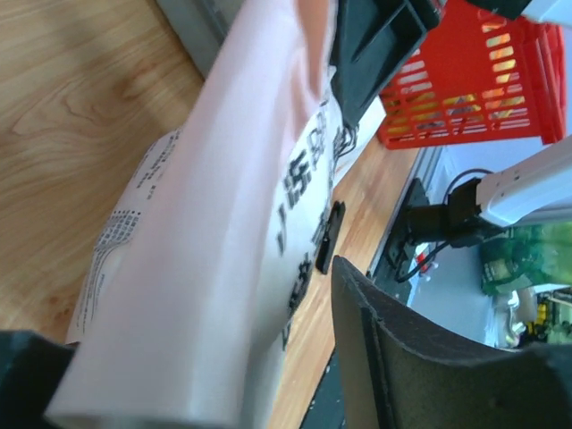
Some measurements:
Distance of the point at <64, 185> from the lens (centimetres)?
26.1 centimetres

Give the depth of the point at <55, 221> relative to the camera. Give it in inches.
10.0 inches

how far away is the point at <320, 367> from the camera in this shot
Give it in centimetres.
44.5 centimetres

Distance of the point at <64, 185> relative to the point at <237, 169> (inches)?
8.8 inches

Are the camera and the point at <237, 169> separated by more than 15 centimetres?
No

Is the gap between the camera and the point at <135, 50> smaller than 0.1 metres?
No

